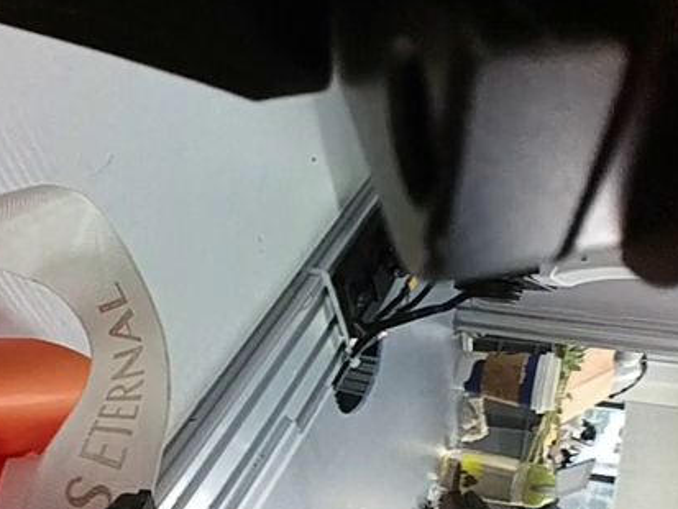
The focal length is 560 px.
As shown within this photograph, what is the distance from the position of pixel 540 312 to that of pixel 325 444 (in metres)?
0.396

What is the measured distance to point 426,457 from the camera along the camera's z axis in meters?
0.719

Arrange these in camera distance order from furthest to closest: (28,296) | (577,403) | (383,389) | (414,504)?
(577,403) → (414,504) → (383,389) → (28,296)

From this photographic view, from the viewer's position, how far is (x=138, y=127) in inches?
9.73

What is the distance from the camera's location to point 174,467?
282mm

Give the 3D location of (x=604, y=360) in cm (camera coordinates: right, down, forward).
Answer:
(74.9, 30.0, 143.8)

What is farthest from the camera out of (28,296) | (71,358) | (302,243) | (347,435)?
(347,435)

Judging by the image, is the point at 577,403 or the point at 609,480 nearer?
the point at 577,403

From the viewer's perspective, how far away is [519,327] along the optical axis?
0.721 m

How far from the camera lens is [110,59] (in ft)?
0.741

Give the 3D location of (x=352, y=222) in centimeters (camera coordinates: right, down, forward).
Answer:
(1.1, -2.6, 45.4)

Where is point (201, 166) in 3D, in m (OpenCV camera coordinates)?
(-0.074, -0.047, 0.290)

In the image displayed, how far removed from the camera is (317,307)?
0.401m

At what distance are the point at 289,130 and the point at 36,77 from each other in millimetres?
194

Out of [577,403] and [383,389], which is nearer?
[383,389]

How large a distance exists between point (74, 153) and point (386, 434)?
0.451m

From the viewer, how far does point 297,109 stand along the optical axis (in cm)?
37.3

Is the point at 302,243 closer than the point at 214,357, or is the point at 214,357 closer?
the point at 214,357

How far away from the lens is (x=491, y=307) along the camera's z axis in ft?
2.419

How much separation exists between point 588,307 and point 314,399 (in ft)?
1.444

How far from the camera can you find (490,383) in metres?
0.788

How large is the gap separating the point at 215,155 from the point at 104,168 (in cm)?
8.1

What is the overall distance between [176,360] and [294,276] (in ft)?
0.405
